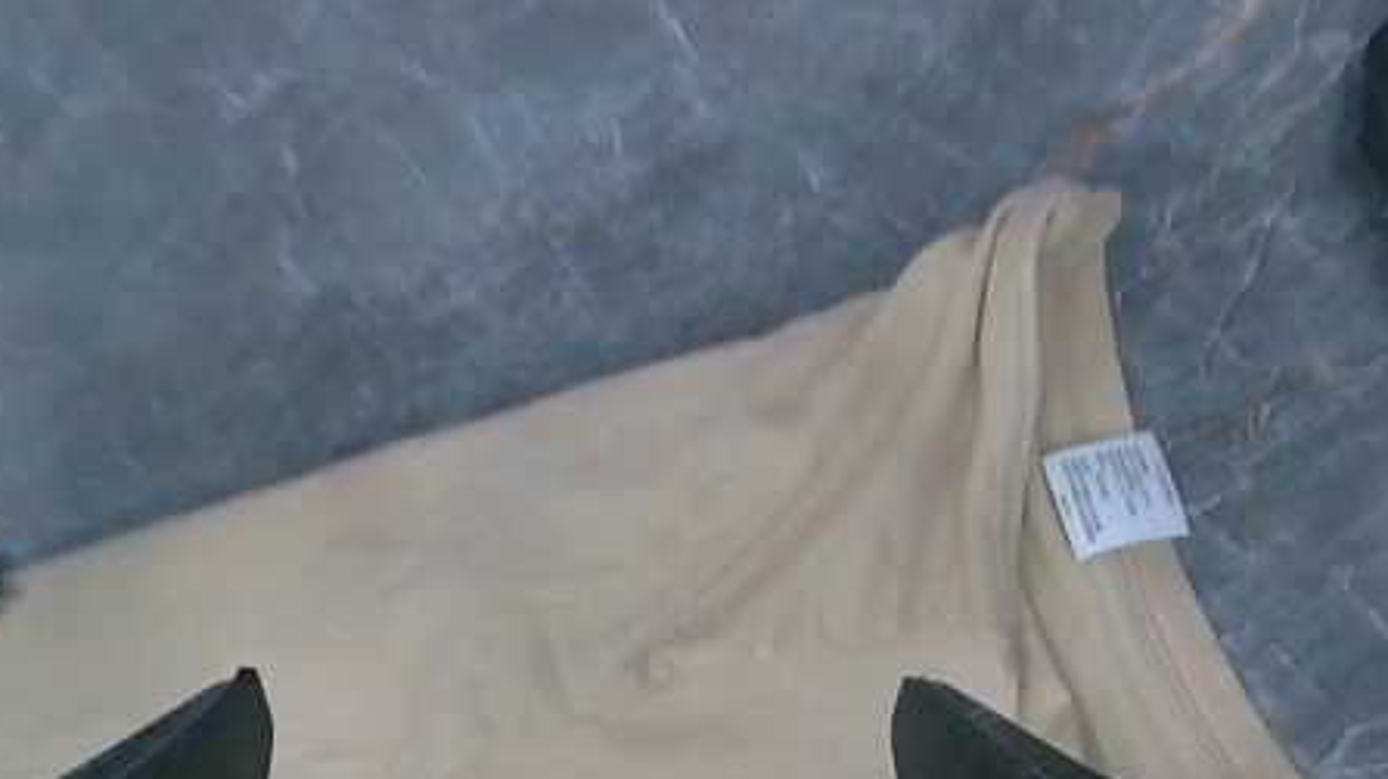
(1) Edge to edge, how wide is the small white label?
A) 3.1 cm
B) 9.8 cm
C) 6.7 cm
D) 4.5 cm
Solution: A
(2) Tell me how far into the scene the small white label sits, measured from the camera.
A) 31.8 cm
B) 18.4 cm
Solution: A
